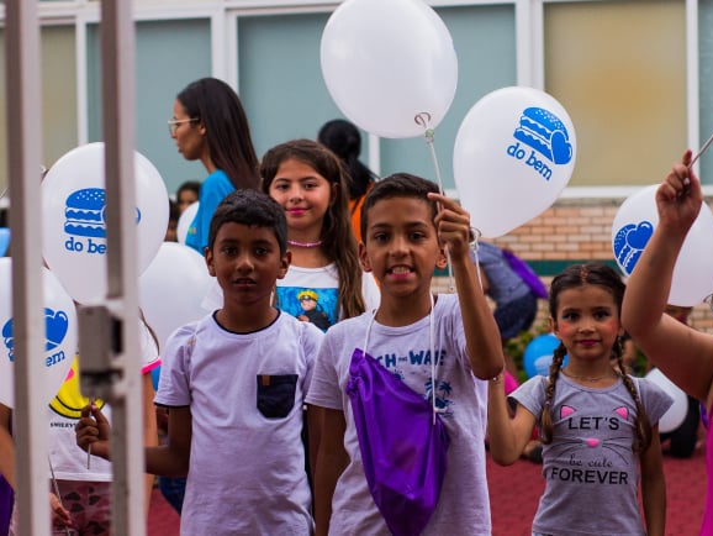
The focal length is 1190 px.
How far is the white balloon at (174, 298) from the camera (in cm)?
412.5
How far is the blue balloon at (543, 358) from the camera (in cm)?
801.6
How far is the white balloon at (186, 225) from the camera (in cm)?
593.8
